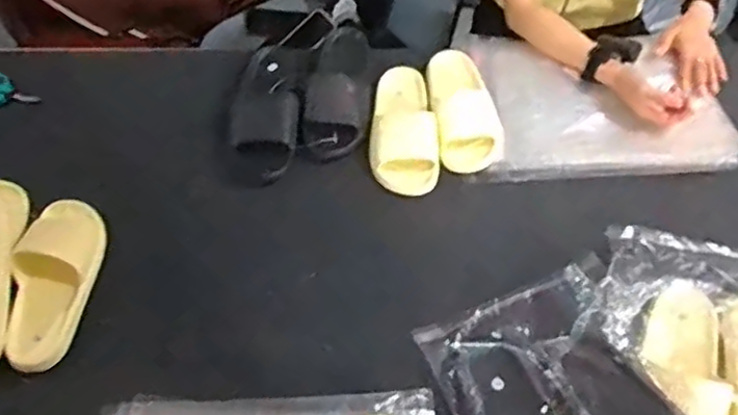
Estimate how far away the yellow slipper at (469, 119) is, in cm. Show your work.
Edges: (453, 49), (476, 172)
True size parallel to the image plane ≈ 19.9 cm
Size in the image = sqrt((476 - 453)^2 + (172 - 49)^2) = 125 px
Focal length ≈ 650 px
Depth = focal length * true size / size in the image = 650 * 19.9 / 125 = 103.5 cm
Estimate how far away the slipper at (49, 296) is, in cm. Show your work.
Edges: (77, 200), (17, 370)
True size parallel to the image plane ≈ 24.5 cm
Size in the image = sqrt((77 - 17)^2 + (370 - 200)^2) = 180 px
Depth = focal length * true size / size in the image = 650 * 24.5 / 180 = 88.5 cm
